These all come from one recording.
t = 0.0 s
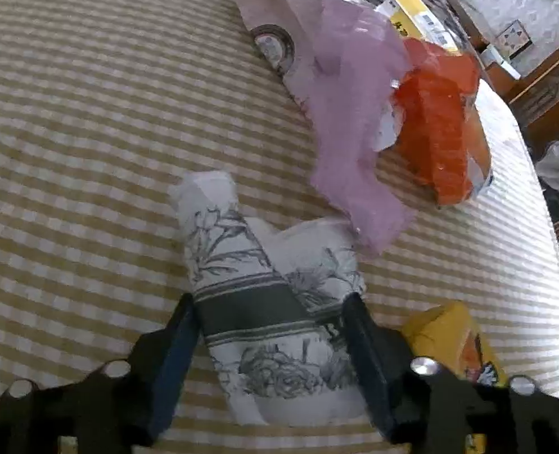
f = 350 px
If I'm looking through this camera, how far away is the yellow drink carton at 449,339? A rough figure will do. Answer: roughly 138 mm
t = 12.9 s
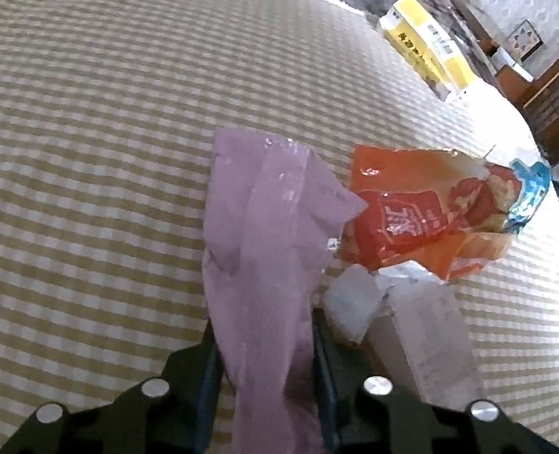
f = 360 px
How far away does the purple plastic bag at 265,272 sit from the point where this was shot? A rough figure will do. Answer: roughly 95 mm
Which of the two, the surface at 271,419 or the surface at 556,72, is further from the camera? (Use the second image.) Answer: the surface at 556,72
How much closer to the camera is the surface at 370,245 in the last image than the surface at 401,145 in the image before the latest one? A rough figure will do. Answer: 46 mm
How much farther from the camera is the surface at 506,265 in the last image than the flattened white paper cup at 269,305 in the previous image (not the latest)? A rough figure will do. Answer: 133 mm
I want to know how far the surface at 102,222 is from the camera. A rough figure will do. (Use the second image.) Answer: roughly 143 mm
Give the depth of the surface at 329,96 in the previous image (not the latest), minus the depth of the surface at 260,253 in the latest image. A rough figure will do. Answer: 51 mm
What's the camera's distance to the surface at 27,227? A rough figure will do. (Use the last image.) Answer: roughly 128 mm
